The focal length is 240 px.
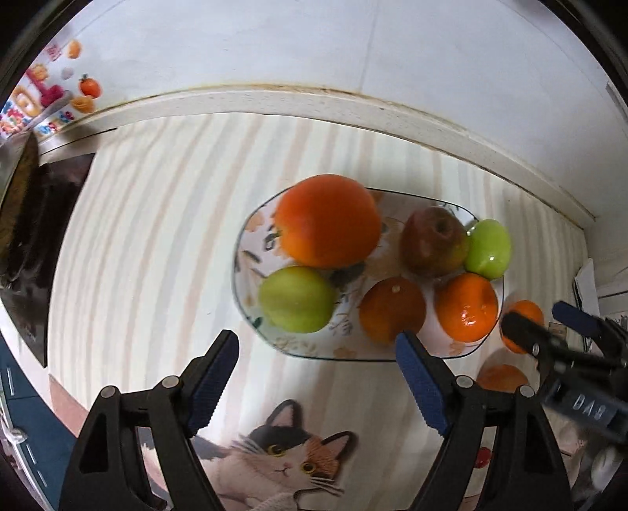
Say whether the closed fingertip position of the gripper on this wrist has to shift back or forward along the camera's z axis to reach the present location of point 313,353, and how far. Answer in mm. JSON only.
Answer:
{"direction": "forward", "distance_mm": 60}

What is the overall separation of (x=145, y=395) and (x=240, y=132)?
30.6cm

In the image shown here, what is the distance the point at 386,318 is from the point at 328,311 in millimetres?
44

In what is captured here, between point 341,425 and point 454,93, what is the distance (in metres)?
0.380

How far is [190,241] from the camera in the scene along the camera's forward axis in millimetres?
237

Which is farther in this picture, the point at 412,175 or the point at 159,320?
the point at 412,175

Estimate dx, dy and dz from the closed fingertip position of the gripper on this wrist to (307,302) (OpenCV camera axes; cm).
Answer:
(-0.6, -0.9, 4.1)

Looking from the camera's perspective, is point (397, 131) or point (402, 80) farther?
point (397, 131)

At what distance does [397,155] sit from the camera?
0.876ft

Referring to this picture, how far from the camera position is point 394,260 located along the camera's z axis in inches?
9.06

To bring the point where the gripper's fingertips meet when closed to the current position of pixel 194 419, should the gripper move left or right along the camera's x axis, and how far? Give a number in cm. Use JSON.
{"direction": "left", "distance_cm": 3.9}

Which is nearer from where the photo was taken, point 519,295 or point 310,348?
point 310,348

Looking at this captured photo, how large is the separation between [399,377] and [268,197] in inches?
9.10

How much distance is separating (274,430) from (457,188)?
352 millimetres

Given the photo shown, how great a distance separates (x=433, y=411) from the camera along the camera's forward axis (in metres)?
0.067

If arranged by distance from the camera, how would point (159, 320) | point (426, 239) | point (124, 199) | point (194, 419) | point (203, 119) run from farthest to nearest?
point (203, 119)
point (124, 199)
point (159, 320)
point (426, 239)
point (194, 419)

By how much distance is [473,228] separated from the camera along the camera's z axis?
0.649ft

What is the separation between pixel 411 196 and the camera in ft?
0.729

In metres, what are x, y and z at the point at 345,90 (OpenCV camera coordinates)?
(0.036, -0.212, 0.233)

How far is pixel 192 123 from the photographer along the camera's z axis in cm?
27.3

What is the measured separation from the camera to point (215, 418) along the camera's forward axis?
0.197 m

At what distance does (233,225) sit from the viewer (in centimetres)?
24.2

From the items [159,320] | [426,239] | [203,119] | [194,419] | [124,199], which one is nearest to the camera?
[194,419]

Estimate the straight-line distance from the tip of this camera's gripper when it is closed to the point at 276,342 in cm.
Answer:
7.4

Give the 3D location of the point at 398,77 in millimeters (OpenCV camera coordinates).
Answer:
(91, -209, 195)

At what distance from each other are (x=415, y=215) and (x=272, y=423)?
237 millimetres

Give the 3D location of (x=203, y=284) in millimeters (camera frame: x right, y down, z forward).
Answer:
(-115, 18, 227)
